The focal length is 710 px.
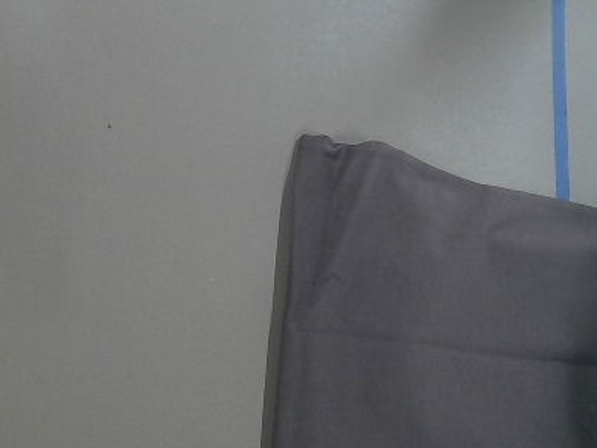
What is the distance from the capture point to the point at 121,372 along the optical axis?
0.32 m

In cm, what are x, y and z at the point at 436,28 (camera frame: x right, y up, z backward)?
(8.4, 11.9, -43.9)

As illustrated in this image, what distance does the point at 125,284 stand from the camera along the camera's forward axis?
33.6 centimetres

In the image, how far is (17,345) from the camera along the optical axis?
0.31 metres

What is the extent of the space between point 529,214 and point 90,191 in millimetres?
251

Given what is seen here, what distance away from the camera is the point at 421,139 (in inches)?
16.27

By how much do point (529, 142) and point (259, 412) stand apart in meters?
0.24

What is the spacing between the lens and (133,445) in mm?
316

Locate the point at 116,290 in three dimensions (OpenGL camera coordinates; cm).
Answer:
(-8.5, -3.1, -33.4)

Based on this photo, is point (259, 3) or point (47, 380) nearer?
point (47, 380)

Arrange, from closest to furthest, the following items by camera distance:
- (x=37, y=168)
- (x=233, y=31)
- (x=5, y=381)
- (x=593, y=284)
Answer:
(x=5, y=381), (x=37, y=168), (x=233, y=31), (x=593, y=284)

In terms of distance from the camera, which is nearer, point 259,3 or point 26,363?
point 26,363

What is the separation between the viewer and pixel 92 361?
32.2cm

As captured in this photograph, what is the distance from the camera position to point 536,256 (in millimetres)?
416

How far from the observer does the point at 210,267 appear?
1.155 feet

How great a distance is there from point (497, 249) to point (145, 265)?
0.20 metres

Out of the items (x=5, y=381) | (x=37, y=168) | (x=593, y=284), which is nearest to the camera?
(x=5, y=381)

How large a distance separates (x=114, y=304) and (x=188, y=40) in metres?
0.15

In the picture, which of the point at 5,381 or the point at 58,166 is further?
the point at 58,166

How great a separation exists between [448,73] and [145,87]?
0.597 ft

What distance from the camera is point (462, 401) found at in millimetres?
373

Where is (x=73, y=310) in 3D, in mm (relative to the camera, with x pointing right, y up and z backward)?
(-103, -39, -326)

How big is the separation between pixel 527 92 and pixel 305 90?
0.491 ft
